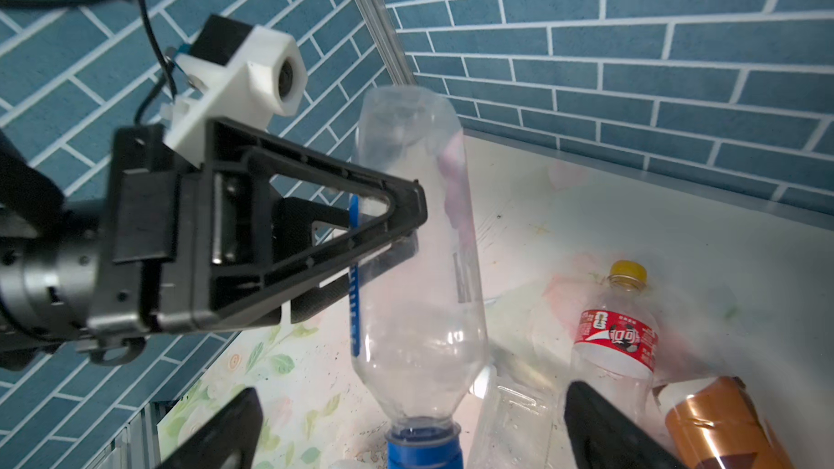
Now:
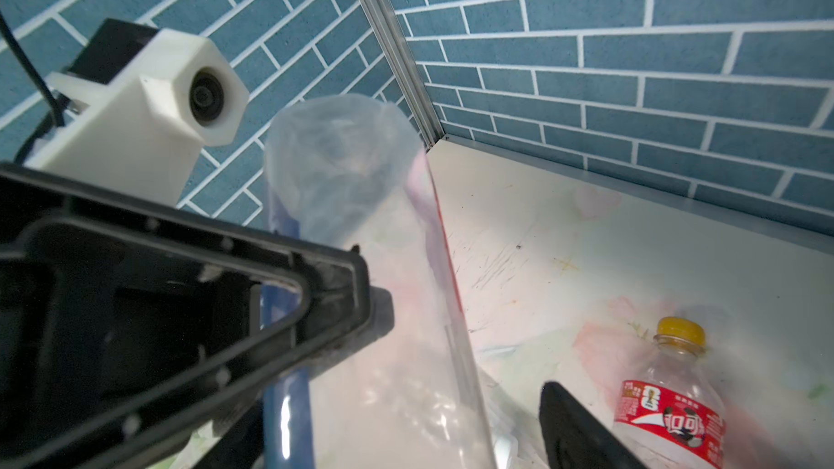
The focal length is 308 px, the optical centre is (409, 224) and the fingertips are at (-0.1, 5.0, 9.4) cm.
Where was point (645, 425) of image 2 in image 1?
[595, 340]
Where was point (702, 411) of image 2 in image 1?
[639, 326]
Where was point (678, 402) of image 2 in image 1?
[621, 320]
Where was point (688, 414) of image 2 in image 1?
[628, 328]
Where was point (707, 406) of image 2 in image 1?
[642, 322]
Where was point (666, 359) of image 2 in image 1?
[615, 293]
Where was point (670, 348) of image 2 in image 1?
[620, 287]
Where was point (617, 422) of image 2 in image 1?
[576, 344]
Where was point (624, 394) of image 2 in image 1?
[581, 321]
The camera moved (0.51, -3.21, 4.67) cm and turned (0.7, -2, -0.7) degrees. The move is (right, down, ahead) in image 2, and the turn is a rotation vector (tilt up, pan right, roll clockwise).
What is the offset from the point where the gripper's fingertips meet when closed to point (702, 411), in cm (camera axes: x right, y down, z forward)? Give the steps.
In image 1: (639, 326)
Lens distortion: small
Without the rotation = (639, 326) rotated by (-0.7, 2, 0.7) degrees = (656, 336)
Shift in y = 336 - 411 = -75 px
Pixels from centre = 336 - 224 = 112 px
Depth = (focal length * move down - pixels from centre * move ahead) / shift = (308 * (-3.21) - 112 * 4.67) / (-75) = (-988.68 - 523.04) / (-75) = -1511.72 / (-75) = 20.2 cm
Right of the camera: about 19.3 cm
Down from the camera: about 11.5 cm
From the fingertips = (right, down, depth) - fingertips = (19.3, 11.5, 20.2) - (-0.1, 5.0, 9.4) = (19.4, 6.5, 10.8) cm
Would the fingertips close on that exact spot? no
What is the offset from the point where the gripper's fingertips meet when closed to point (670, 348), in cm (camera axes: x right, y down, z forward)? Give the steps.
In image 1: (620, 287)
Lens distortion: small
Without the rotation = (620, 287) rotated by (-0.7, 2, 0.7) degrees = (636, 295)
Shift in y = 295 - 348 = -53 px
Pixels from centre = 295 - 224 = 71 px
Depth = (focal length * move down - pixels from centre * move ahead) / shift = (308 * (-3.21) - 71 * 4.67) / (-53) = (-988.68 - 331.57) / (-53) = -1320.25 / (-53) = 24.9 cm
Right of the camera: about 21.1 cm
Down from the camera: about 9.4 cm
From the fingertips = (right, down, depth) - fingertips = (21.1, 9.4, 24.9) - (-0.1, 5.0, 9.4) = (21.2, 4.4, 15.5) cm
Would the fingertips close on that exact spot? no
